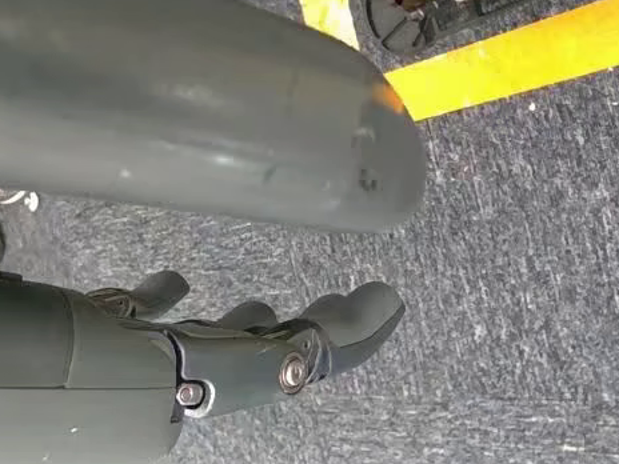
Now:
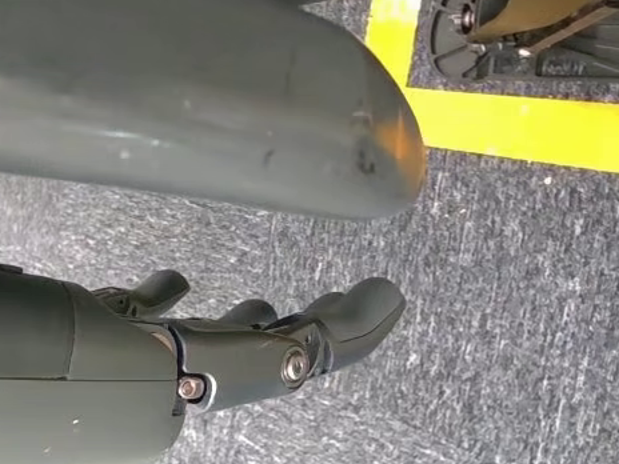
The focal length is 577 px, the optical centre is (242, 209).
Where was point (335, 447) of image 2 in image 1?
[440, 454]
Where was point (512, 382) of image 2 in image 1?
[585, 311]
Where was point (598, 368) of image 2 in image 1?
out of view
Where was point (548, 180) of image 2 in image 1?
[533, 106]
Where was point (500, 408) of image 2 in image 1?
[586, 343]
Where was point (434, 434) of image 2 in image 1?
[532, 398]
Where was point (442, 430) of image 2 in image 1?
[538, 390]
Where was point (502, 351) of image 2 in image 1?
[561, 285]
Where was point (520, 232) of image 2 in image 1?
[528, 165]
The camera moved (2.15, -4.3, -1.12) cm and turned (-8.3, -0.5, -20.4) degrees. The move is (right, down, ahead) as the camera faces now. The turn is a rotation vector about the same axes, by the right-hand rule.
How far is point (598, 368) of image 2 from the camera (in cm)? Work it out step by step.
Match in image 1: out of view, so can't triangulate
Depth ≈ 51.5 cm
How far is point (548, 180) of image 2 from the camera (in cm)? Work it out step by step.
Match in image 1: (533, 106)
Lens distortion: small
Without the rotation = (533, 106) rotated by (8.3, 0.5, 20.4) degrees = (579, 132)
Disparity in y = 132 − 180 = -48 px
Pixels from centre = 132 − 209 = -77 px
Depth = (focal length × move down − pixels from centre × move ahead) ÷ disparity = (577 × (-4.3) − (-77) × (-1.12)) ÷ (-48) = (-2481.1 − 86.24) ÷ (-48) = -2567.34 ÷ (-48) = 53.5 cm
